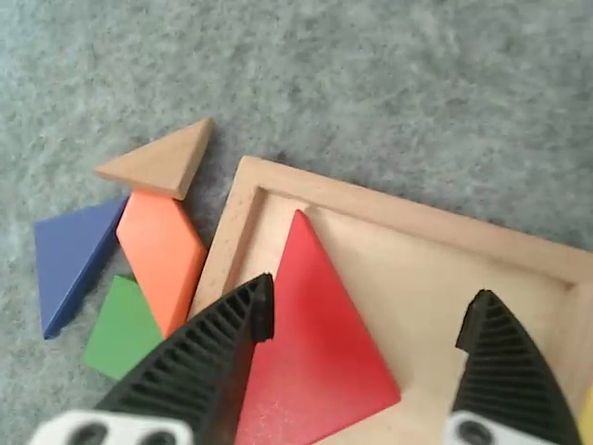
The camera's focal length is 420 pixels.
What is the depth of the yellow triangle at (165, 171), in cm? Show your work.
Physical size: about 2.7 cm
Opposite edges: (152, 141), (177, 198)
Size in pixels = sqrt((177 - 152)^2 + (198 - 141)^2) = 62 px
Depth = focal length * physical size / size in pixels = 420 * 2.7 / 62 = 18.3 cm
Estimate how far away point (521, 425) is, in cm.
7.6
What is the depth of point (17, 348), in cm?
21.6
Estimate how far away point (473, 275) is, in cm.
14.9
